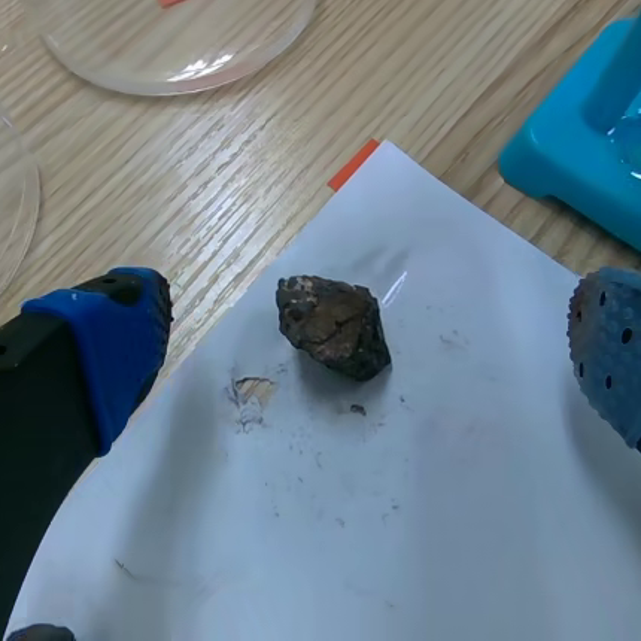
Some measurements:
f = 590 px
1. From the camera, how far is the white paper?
about 12.2 centimetres
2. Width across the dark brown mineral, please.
about 2.4 centimetres
